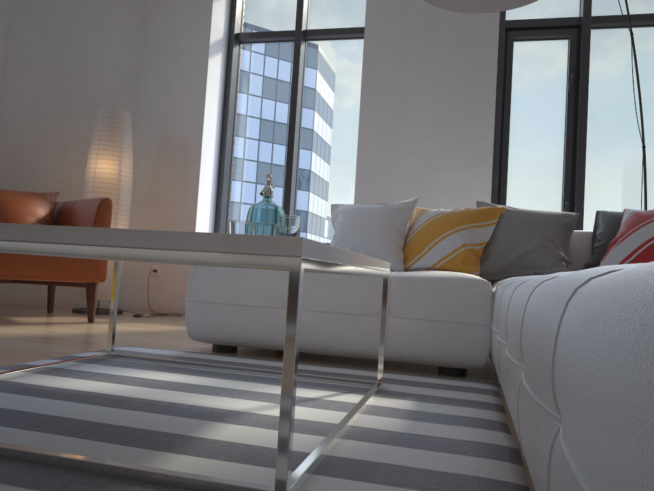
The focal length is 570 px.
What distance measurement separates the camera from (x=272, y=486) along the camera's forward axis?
0.94 meters

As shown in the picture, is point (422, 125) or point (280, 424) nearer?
point (280, 424)

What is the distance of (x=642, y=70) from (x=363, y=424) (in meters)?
4.10

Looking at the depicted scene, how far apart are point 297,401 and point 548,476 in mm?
1084

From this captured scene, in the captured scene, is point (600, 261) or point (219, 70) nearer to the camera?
point (600, 261)

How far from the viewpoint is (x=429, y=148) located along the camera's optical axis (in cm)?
420

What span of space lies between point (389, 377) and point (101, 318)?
2.49 meters

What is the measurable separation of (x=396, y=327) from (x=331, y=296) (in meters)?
0.30

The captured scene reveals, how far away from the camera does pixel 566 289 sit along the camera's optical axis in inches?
28.3

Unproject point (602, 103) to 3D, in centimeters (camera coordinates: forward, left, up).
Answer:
(437, -212, 109)

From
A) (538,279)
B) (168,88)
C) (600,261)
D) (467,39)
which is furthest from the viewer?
(168,88)

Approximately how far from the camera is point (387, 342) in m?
2.35

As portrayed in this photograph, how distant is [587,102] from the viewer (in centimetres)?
427

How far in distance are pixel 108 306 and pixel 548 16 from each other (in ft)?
14.0

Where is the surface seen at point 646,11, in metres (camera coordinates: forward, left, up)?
(4.33, -2.44, 1.79)

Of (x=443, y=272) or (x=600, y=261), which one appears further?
(x=600, y=261)

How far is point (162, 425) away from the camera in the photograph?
1.32m

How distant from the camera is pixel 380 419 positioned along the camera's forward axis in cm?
151

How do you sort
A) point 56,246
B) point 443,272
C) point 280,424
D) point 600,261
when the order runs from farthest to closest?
point 600,261 > point 443,272 > point 56,246 > point 280,424

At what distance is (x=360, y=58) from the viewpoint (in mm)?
4859

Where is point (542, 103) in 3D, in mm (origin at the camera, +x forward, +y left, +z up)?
(4475, -1703, 1123)

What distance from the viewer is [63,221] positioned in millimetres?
3830

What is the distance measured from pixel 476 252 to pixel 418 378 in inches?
36.5
